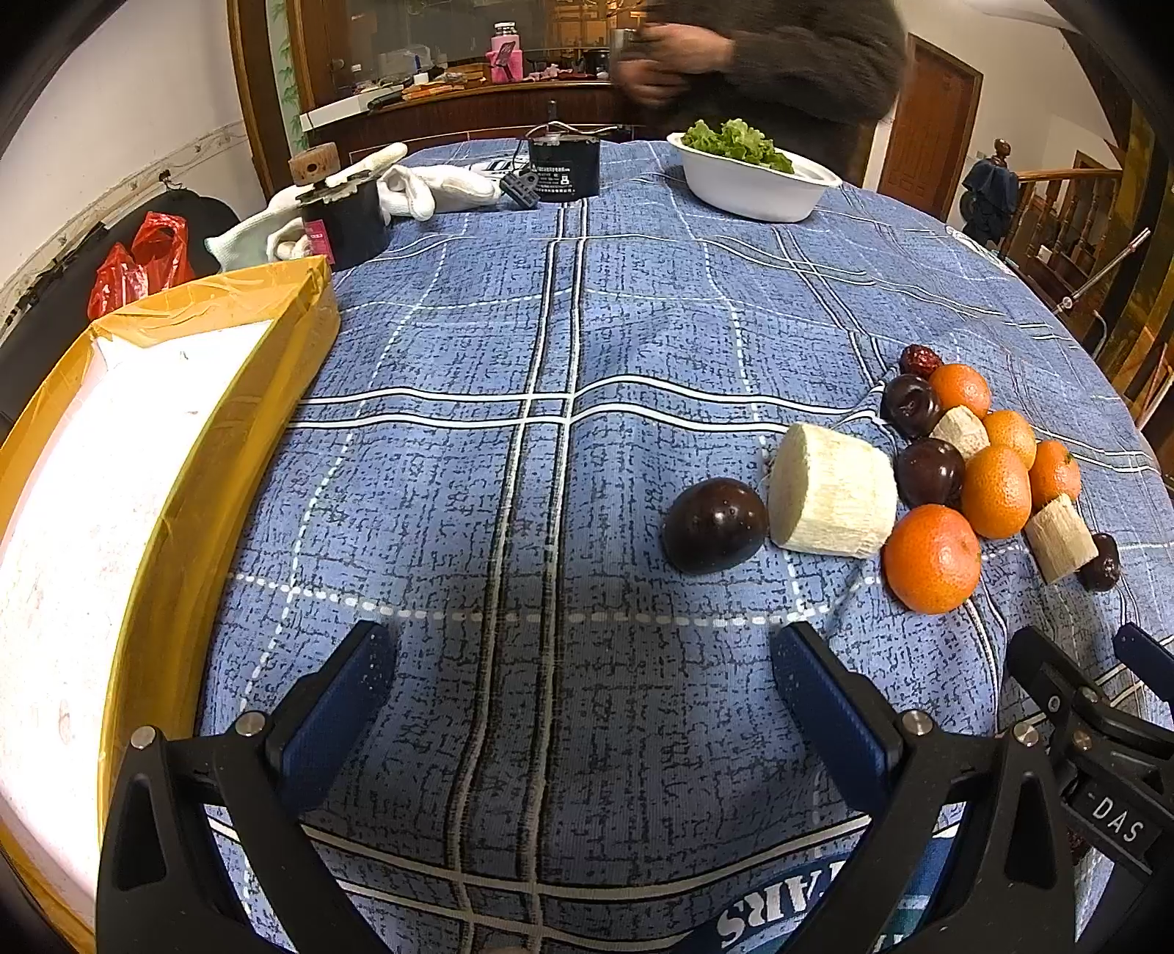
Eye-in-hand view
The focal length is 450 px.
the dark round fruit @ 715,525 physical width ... 0.029 m
